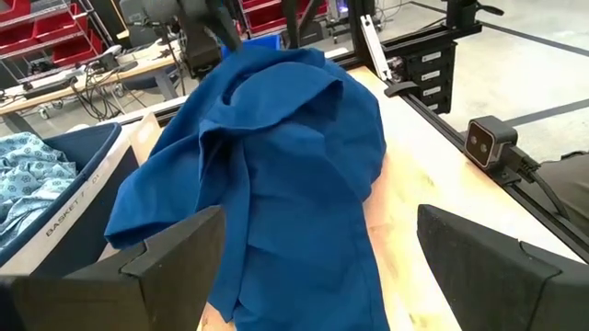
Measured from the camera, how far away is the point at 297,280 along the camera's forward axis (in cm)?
23.7

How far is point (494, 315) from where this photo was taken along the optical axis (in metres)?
0.072

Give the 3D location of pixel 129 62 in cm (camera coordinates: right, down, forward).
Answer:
(-105.8, -66.7, 186.5)

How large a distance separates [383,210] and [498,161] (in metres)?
0.136

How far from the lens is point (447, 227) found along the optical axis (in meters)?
0.088

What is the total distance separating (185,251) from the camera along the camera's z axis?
0.075m

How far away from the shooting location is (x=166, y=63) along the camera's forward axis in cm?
173.6

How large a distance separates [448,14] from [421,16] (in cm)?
339.0

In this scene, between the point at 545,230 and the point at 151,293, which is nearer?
the point at 151,293

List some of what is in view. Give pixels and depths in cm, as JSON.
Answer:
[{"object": "cloth", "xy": [275, 157], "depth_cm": 23.5}]

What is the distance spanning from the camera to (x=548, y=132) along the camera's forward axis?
1606 millimetres

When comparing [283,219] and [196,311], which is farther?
[283,219]

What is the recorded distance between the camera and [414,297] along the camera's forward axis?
0.249 metres

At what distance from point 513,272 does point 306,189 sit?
0.600ft

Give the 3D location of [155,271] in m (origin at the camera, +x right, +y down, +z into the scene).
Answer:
(-0.030, 0.022, 0.063)

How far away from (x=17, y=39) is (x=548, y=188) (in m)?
5.231

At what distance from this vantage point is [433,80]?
2.379 feet

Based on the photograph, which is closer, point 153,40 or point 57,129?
point 153,40
